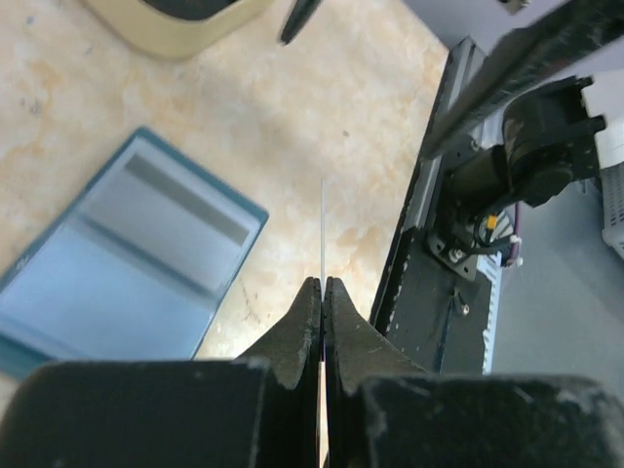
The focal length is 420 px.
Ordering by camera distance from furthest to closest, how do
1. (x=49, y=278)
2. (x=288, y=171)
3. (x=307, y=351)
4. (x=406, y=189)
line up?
(x=406, y=189) → (x=288, y=171) → (x=49, y=278) → (x=307, y=351)

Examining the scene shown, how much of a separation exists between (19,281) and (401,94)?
41.0 centimetres

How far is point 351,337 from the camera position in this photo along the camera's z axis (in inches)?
3.58

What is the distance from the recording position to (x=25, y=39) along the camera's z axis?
0.847 ft

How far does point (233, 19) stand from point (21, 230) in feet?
0.715

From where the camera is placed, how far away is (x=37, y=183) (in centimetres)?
23.5

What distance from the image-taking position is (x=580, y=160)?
340 mm

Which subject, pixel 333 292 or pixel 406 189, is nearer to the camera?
pixel 333 292

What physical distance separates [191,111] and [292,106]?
0.096m

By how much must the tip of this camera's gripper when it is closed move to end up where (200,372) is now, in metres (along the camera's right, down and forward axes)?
(-0.013, -0.008, -0.115)

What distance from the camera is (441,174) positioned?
44.7cm

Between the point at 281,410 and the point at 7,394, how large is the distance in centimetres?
21.3

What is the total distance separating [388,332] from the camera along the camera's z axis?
34.1 centimetres

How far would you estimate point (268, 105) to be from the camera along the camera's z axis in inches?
13.93

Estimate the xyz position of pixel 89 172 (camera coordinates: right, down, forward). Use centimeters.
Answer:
(-13.2, -3.7, 25.3)

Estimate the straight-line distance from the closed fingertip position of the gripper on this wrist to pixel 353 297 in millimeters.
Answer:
191

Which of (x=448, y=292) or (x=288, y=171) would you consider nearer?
(x=288, y=171)

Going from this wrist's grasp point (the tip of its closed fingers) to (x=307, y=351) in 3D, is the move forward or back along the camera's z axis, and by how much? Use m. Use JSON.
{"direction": "back", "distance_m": 0.065}

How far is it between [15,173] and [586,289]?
2.112ft

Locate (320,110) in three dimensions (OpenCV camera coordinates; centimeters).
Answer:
(0.8, -11.4, 38.9)

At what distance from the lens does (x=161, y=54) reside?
0.985ft

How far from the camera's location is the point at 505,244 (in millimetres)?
473

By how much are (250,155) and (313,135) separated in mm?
74

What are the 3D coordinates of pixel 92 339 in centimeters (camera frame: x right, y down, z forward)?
(-11.0, 5.3, 21.3)

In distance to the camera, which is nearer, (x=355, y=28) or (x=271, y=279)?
(x=271, y=279)

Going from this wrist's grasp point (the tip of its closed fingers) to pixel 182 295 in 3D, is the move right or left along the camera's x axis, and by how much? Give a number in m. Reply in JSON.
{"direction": "left", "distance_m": 0.079}

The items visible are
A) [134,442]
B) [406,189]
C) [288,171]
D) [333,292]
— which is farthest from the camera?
[406,189]
